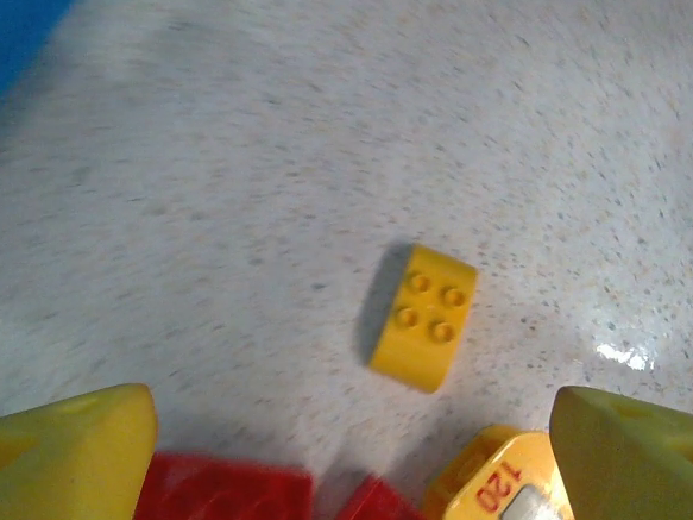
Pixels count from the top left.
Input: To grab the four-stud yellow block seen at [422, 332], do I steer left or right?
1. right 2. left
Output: 1. right
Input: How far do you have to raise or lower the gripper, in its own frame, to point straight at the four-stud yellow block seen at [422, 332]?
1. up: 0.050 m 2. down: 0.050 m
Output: 2. down: 0.050 m
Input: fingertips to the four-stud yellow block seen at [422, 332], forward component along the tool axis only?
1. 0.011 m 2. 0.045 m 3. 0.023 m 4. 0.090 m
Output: 4. 0.090 m
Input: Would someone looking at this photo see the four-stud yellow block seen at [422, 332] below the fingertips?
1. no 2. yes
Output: 1. no
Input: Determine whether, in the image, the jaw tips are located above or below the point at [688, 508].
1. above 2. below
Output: 1. above
